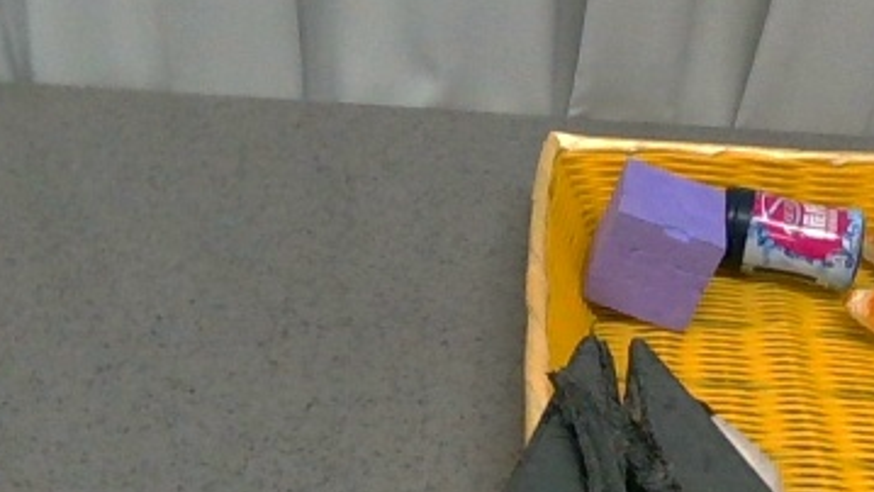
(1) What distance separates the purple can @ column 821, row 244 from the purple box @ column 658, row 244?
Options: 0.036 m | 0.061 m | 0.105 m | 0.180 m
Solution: 0.105 m
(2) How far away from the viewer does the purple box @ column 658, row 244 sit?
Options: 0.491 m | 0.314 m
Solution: 0.491 m
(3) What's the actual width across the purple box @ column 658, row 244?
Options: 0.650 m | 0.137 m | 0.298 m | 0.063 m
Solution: 0.063 m
